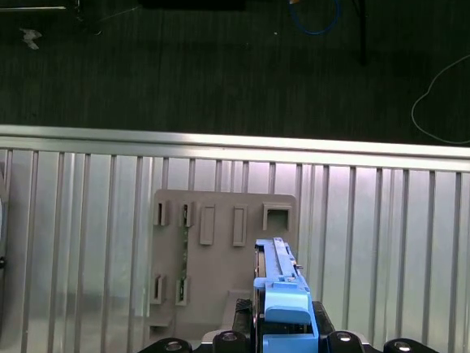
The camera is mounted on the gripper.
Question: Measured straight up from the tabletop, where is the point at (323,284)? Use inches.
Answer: 0.0in

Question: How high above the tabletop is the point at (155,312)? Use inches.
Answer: 0.6in

